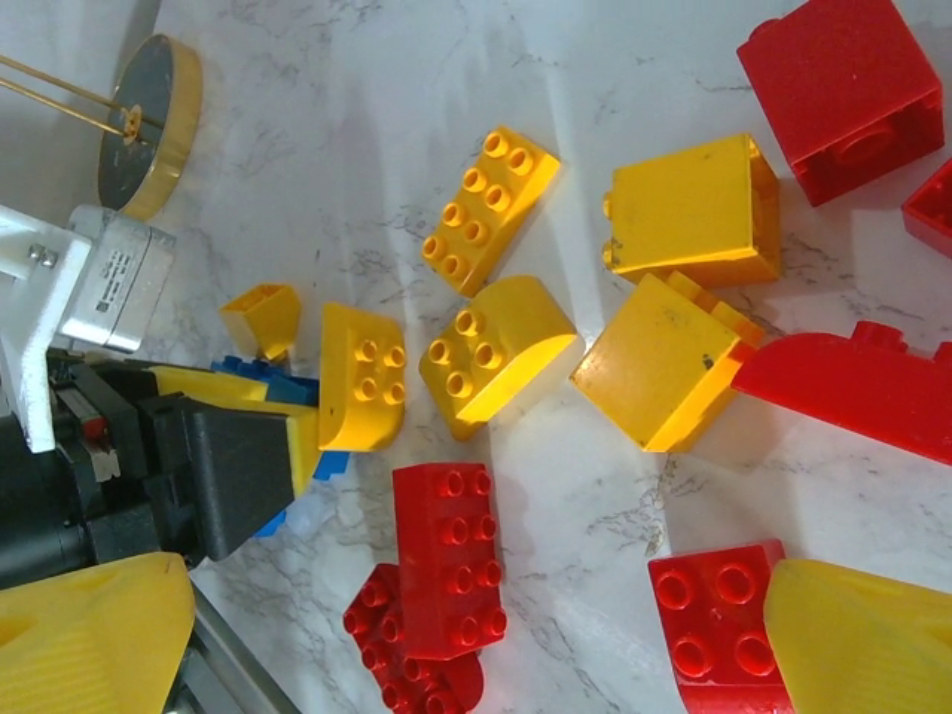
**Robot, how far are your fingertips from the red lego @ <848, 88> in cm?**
13.8 centimetres

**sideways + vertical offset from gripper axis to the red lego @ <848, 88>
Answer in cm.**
right by 8.5 centimetres, up by 7.3 centimetres

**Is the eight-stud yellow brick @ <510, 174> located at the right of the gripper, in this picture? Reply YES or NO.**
YES

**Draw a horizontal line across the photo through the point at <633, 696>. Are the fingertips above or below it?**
above

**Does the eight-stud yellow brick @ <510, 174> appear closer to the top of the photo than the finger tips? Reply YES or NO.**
YES

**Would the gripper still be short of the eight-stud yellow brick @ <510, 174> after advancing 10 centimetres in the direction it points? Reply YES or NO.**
YES

